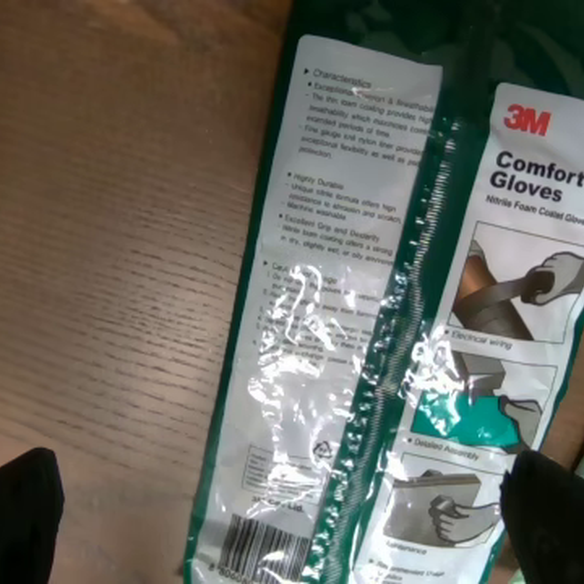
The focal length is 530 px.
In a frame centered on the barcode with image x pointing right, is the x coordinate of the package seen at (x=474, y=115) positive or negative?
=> positive
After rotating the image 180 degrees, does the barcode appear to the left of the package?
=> no
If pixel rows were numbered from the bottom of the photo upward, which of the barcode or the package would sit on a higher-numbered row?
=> the package
